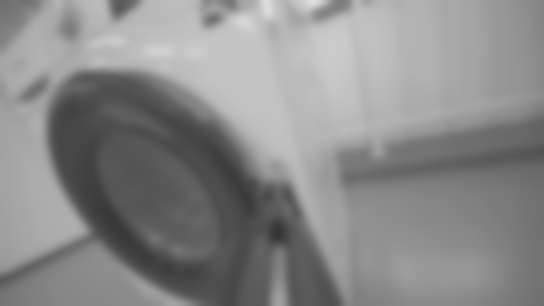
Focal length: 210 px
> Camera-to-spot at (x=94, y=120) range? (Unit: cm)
about 31.4 centimetres
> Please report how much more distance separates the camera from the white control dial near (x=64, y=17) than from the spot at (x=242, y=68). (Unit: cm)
about 3.7 centimetres
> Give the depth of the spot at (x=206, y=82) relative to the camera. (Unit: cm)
about 26.3 centimetres
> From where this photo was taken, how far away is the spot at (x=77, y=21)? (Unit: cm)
about 29.0 centimetres
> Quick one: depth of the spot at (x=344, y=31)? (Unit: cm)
about 93.8 centimetres
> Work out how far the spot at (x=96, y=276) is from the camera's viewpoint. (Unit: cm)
about 100.6 centimetres
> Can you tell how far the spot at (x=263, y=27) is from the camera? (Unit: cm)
about 22.2 centimetres
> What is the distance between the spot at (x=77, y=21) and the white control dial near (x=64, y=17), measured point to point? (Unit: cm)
about 1.7 centimetres
